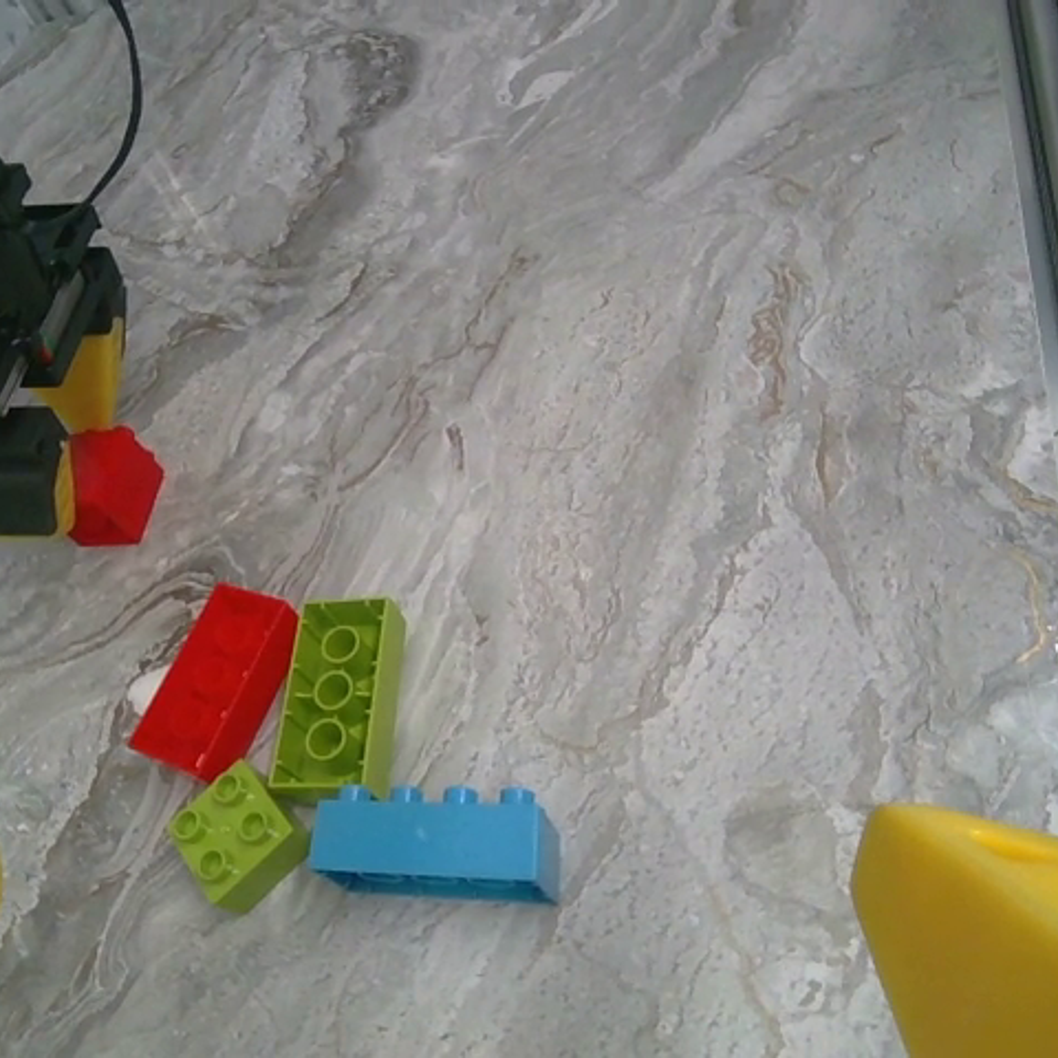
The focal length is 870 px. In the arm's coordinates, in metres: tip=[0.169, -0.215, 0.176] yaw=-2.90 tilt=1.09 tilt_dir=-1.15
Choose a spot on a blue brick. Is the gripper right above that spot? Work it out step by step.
Blue brick: at (459, 847)
Spot straight below the gripper: (639, 1018)
Offset right in the image ≈ -0.036 m
Offset up in the image ≈ 0.038 m
Image right, in the arm's axes = (cos(yaw), sin(yaw)) = (cos(-2.90), sin(-2.90)) = (-0.971, -0.239)
Image up, in the arm's axes = (-sin(yaw), cos(yaw)) = (0.239, -0.971)
Move = offset right × image right + offset up × image up = -0.036 × (-0.971, -0.239) + 0.038 × (0.239, -0.971) = (0.044, -0.028) m
Target = tip + move = (0.169, -0.215) + (0.044, -0.028) = (0.213, -0.243) m
Length of the move = √(0.044² + (-0.028)²) = 0.052 m
Lined up (within 0.02 m)? 0.052 ≥ 0.02, so no
